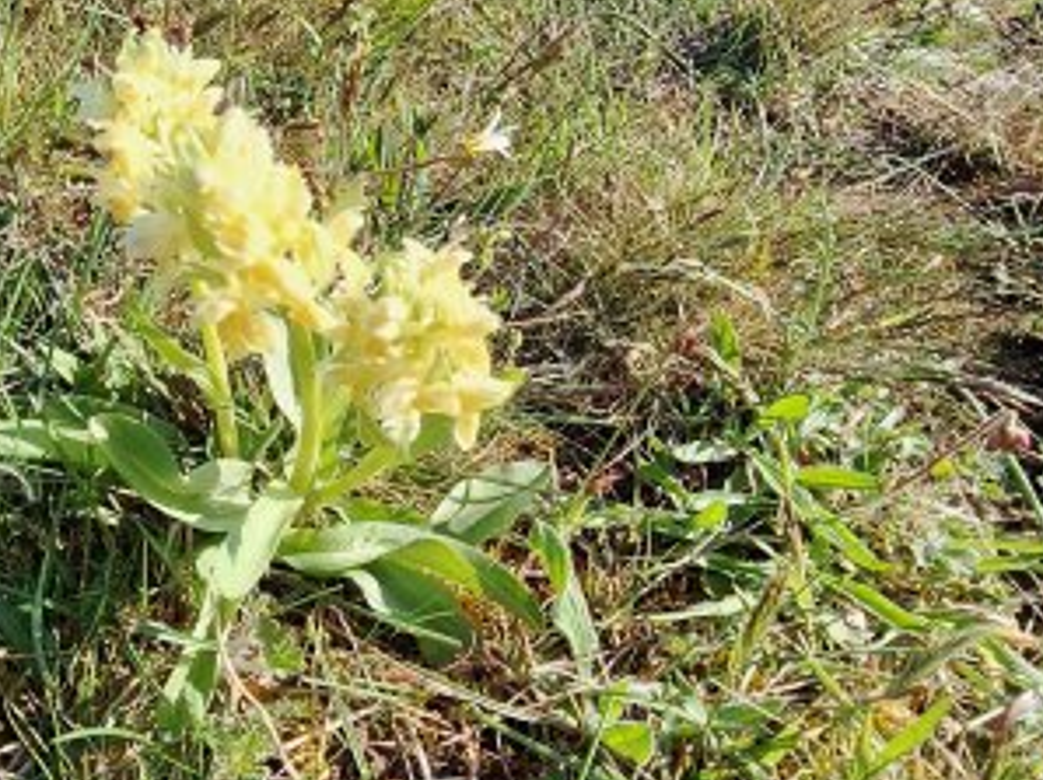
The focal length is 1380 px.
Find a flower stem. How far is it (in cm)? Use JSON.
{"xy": [309, 410], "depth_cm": 33.1}
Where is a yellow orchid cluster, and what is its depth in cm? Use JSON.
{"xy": [285, 253], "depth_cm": 29.8}
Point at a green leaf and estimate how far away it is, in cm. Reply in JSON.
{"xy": [29, 442], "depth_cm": 35.2}
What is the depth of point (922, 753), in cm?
35.7
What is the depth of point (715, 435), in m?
0.447
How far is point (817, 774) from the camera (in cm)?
34.5
